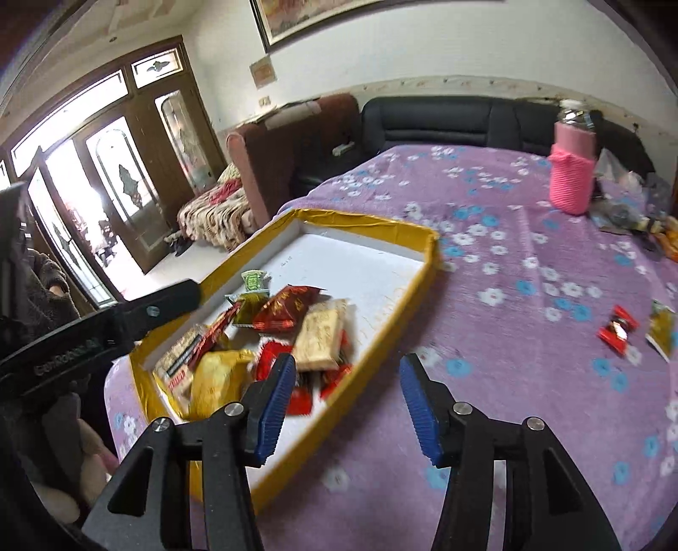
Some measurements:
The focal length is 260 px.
the pale yellow biscuit packet at x=320, y=334 depth estimate (centimeters): 21
depth of the dark red packet at x=286, y=311 (centimeters): 23
far object the spot at x=205, y=400 vs the black sofa at x=445, y=123: black sofa at x=445, y=123
Euclidean the dark red packet at x=286, y=311–the black sofa at x=445, y=123 (centimeters): 144
lens-to-spot at x=341, y=113 distance (centimeters): 145
